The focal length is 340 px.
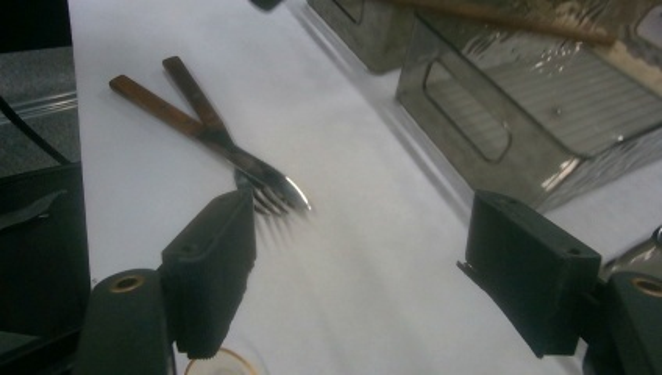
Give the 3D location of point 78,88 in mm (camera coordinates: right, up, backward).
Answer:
(-211, 84, -283)

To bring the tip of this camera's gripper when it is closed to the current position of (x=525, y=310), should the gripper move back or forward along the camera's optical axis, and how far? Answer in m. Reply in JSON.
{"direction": "back", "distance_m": 0.036}

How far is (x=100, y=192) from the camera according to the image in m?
0.226

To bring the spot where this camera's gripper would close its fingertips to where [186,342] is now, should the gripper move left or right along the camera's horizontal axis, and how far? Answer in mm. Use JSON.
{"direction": "left", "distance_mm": 38}

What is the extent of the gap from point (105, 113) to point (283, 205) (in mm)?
168

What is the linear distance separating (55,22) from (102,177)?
4.299ft

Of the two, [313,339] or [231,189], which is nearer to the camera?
[313,339]

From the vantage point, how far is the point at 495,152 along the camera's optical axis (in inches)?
8.45

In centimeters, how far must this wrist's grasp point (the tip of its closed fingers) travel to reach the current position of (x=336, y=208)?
12.0

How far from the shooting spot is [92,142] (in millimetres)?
250

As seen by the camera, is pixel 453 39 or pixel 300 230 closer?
pixel 300 230

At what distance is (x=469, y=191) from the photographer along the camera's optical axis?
9.74 inches

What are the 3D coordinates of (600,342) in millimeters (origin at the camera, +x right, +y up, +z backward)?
(51, -29, -63)

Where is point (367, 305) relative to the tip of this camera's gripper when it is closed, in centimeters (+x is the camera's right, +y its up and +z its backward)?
(1.3, -6.1, -8.3)

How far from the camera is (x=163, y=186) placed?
0.232 metres

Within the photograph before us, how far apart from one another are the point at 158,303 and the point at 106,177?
215 millimetres

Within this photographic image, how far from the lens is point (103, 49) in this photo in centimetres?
31.4

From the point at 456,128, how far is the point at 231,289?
0.207 meters

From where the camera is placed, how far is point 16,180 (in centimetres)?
37.4

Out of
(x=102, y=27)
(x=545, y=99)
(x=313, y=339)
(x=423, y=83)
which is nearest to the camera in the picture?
(x=313, y=339)

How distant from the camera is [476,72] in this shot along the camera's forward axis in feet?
0.674

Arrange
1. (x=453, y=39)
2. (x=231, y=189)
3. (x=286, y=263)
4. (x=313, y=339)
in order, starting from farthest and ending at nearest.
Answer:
(x=453, y=39)
(x=231, y=189)
(x=286, y=263)
(x=313, y=339)

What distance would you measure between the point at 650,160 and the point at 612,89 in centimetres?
10.6

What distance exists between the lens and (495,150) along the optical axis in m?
0.214

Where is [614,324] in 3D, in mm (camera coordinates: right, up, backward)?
(49, -24, -59)

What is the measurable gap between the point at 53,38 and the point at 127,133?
131.4 cm

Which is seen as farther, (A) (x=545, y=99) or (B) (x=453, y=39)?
(A) (x=545, y=99)
